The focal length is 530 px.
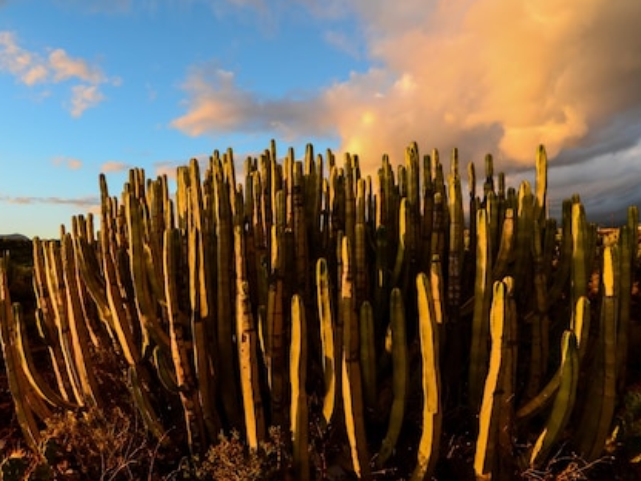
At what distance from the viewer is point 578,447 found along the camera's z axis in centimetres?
358

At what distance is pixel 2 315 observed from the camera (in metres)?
3.60

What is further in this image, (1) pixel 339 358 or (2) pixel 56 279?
(2) pixel 56 279

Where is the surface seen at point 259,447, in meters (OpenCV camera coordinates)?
(-0.37, 1.24, 3.13)

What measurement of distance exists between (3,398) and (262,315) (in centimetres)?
368

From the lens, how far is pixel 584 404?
3.74m

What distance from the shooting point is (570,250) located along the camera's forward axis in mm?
3820

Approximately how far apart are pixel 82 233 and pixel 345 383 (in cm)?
245

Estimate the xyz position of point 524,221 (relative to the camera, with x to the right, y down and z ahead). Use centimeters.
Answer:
(138, -13, 379)

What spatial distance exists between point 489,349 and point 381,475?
3.89ft

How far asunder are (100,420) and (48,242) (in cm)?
152

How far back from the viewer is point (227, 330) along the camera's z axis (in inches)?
134

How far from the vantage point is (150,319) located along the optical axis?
11.7 feet

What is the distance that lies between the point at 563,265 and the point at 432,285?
3.63 feet

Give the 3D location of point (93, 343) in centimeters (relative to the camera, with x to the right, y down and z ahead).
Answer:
(-197, 89, 444)

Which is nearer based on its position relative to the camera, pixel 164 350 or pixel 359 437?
pixel 359 437

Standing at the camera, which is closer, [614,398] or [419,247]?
[614,398]

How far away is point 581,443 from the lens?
3.55 meters

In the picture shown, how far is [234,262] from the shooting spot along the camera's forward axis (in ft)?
11.3

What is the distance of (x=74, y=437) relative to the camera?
11.4ft

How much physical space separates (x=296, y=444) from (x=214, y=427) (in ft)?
2.15
